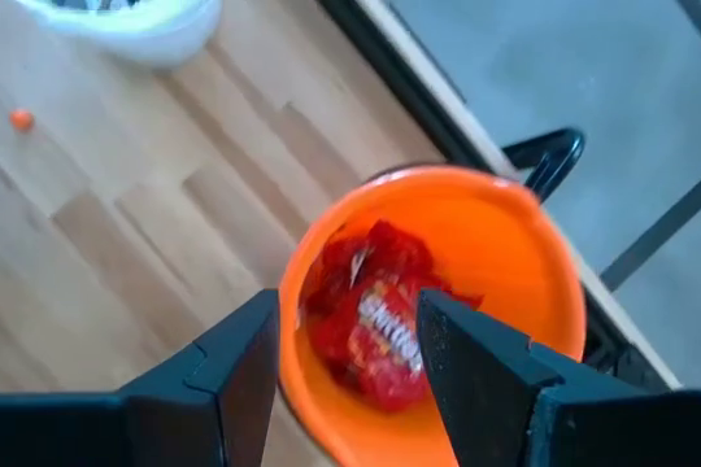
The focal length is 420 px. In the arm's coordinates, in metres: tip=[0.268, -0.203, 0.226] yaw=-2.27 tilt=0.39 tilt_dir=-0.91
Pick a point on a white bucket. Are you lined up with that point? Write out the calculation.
White bucket: pixel (155, 33)
Spot straight below the gripper: (303, 261)
Gap right in the picture ≈ -0.093 m
Gap up in the picture ≈ 0.136 m
Picture right, in the arm's axes = (cos(yaw), sin(yaw)) = (cos(-2.27), sin(-2.27)) = (-0.644, -0.765)
Picture up, in the arm's axes = (-sin(yaw), cos(yaw)) = (0.765, -0.644)
Move = gap right · picture right + gap up · picture up = -0.093 · (-0.644, -0.765) + 0.136 · (0.765, -0.644) = (0.164, -0.016) m
Target = tip + move = (0.268, -0.203) + (0.164, -0.016) = (0.432, -0.219) m
Length of the move = √(0.164² + (-0.016)²) = 0.165 m
Lined up (within 0.02 m)? 0.165 ≥ 0.02, so no
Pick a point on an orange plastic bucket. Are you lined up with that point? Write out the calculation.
Orange plastic bucket: pixel (475, 214)
Spot straight below the gripper: (303, 261)
Gap right in the picture ≈ 0.099 m
Gap up in the picture ≈ 0.033 m
Picture right, in the arm's axes = (cos(yaw), sin(yaw)) = (cos(-2.27), sin(-2.27)) = (-0.644, -0.765)
Picture up, in the arm's axes = (-sin(yaw), cos(yaw)) = (0.765, -0.644)
Move = gap right · picture right + gap up · picture up = 0.099 · (-0.644, -0.765) + 0.033 · (0.765, -0.644) = (-0.039, -0.097) m
Target = tip + move = (0.268, -0.203) + (-0.039, -0.097) = (0.229, -0.300) m
Length of the move = √((-0.039)² + (-0.097)²) = 0.105 m
Lined up (within 0.02 m)? 0.105 ≥ 0.02, so no
